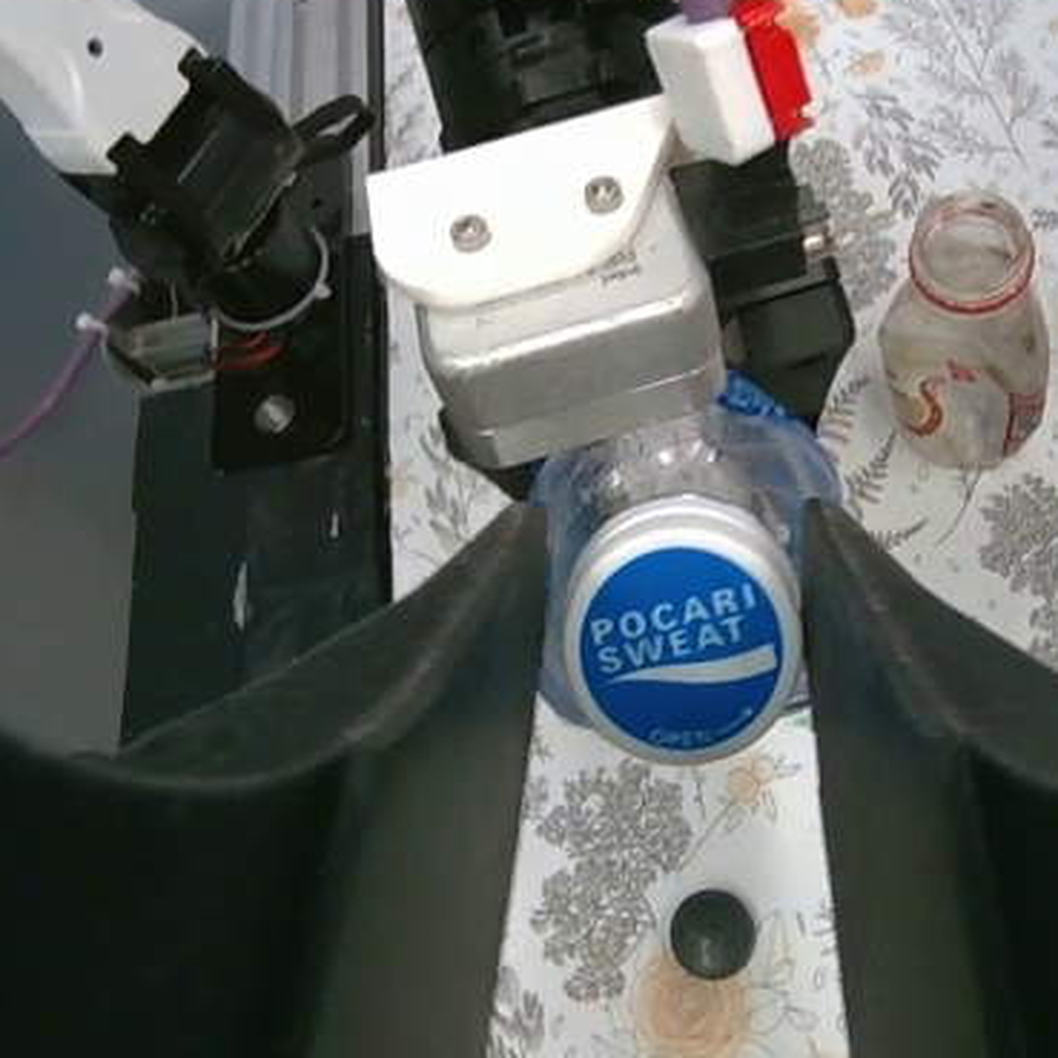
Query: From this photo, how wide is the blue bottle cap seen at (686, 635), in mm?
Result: 27 mm
